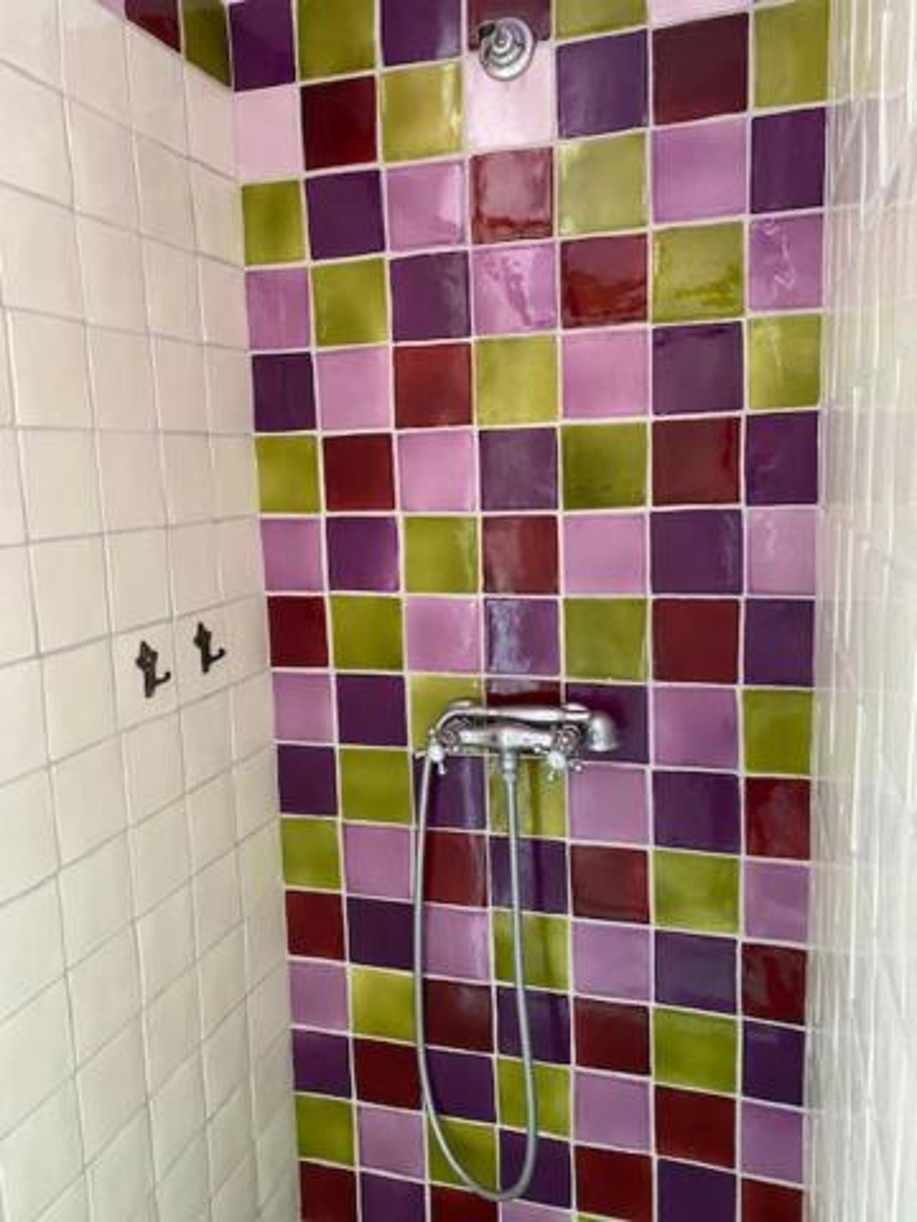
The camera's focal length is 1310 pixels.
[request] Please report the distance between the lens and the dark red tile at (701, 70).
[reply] 1654 millimeters from the camera.
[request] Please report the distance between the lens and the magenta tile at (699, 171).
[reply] 1673 millimeters from the camera.
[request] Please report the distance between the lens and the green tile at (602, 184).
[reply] 1713 millimeters from the camera.
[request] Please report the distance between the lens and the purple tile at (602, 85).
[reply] 1692 millimeters from the camera.
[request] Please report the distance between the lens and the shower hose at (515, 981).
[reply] 1884 millimeters from the camera.
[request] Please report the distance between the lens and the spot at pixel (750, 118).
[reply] 1645 millimeters from the camera.
